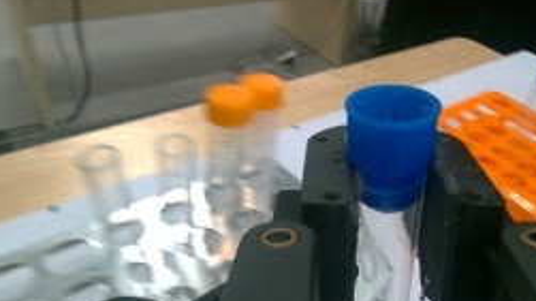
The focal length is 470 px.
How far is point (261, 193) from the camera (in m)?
0.232
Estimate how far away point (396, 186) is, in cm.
9.2
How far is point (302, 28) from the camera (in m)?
2.205
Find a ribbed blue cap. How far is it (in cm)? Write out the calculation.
Location: (385, 165)
Endpoints: (393, 86), (393, 210)
Size in pixels = 210 - 86 = 124 px
Physical size ≈ 2.6 cm
Distance from the camera = focal length × physical size / size in pixels = 470 × 2.6 / 124 = 9.9 cm
